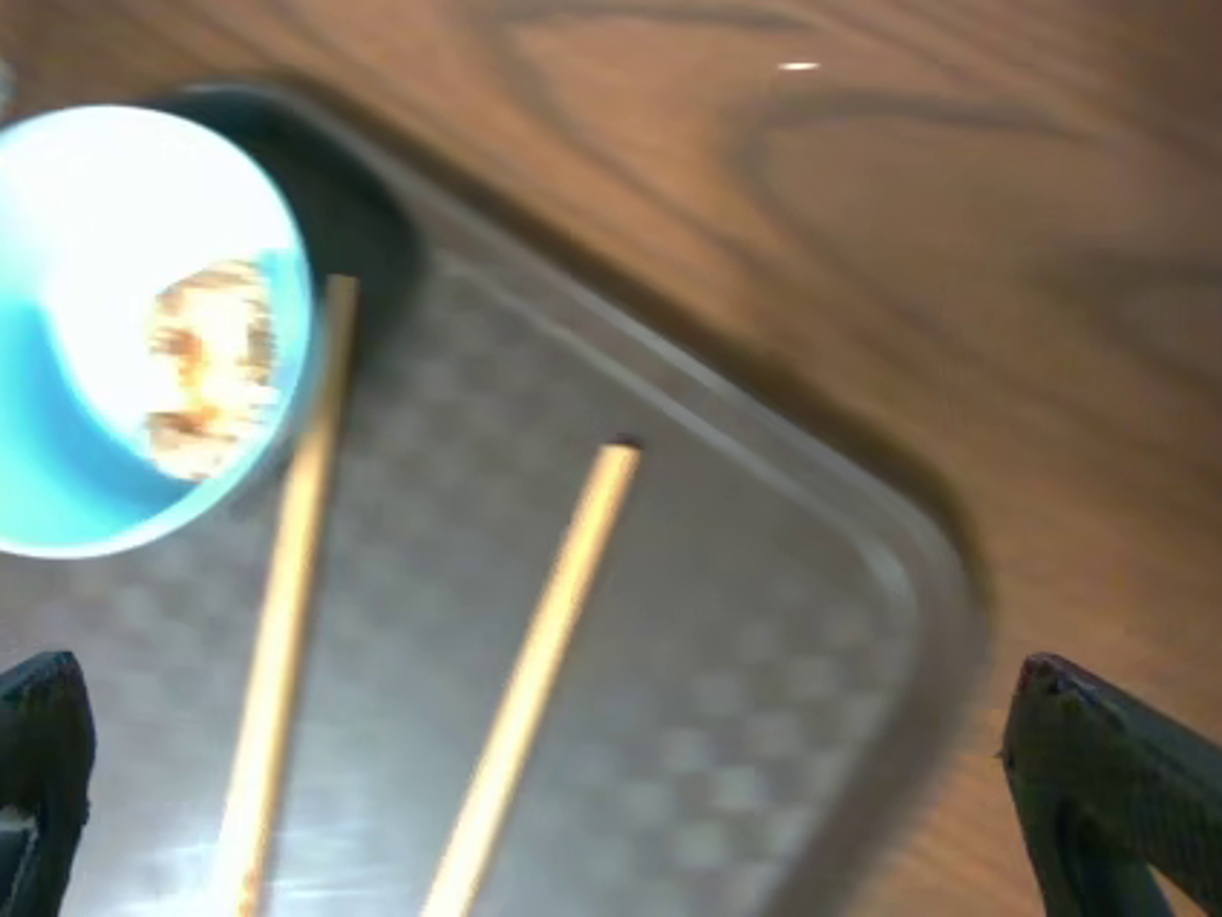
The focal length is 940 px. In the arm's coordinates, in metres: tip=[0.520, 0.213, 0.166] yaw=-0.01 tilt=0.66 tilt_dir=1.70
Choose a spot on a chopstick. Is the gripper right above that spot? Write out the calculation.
Chopstick: pixel (606, 488)
Where the gripper would land: (627, 654)
Error right in the picture ≈ -0.005 m
Error up in the picture ≈ 0.046 m
Picture right, in the arm's axes = (cos(yaw), sin(yaw)) = (cos(-0.01), sin(-0.01)) = (1.000, -0.010)
Picture up, in the arm's axes = (-sin(yaw), cos(yaw)) = (0.010, 1.000)
Move = error right · picture right + error up · picture up = -0.005 · (1.000, -0.010) + 0.046 · (0.010, 1.000) = (-0.005, 0.046) m
Goal = tip + move = (0.520, 0.213) + (-0.005, 0.046) = (0.515, 0.259) m
Distance to move = √((-0.005)² + 0.046²) = 0.046 m
Lined up (within 0.02 m)? 0.046 ≥ 0.02, so no
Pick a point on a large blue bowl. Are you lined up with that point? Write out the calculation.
Large blue bowl: pixel (105, 197)
Where the gripper would land: (627, 654)
Error right in the picture ≈ -0.148 m
Error up in the picture ≈ 0.127 m
Picture right, in the arm's axes = (cos(yaw), sin(yaw)) = (cos(-0.01), sin(-0.01)) = (1.000, -0.010)
Picture up, in the arm's axes = (-sin(yaw), cos(yaw)) = (0.010, 1.000)
Move = error right · picture right + error up · picture up = -0.148 · (1.000, -0.010) + 0.127 · (0.010, 1.000) = (-0.147, 0.128) m
Goal = tip + move = (0.520, 0.213) + (-0.147, 0.128) = (0.373, 0.341) m
Distance to move = √((-0.147)² + 0.128²) = 0.195 m
Lined up (within 0.02 m)? 0.195 ≥ 0.02, so no
